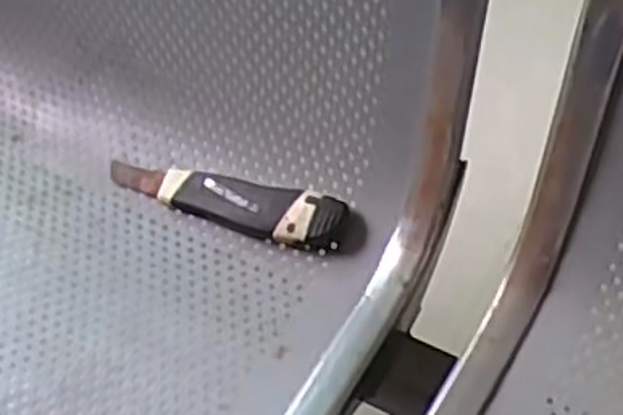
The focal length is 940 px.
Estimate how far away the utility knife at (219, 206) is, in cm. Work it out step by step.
Opposite edges: (109, 175), (347, 227)
Real span across the view ≈ 17.8 cm
Span in the image = √((347 − 109)² + (227 − 175)²) = 244 px
Depth = focal length × real span / span in the image = 940 × 17.8 / 244 = 68.6 cm
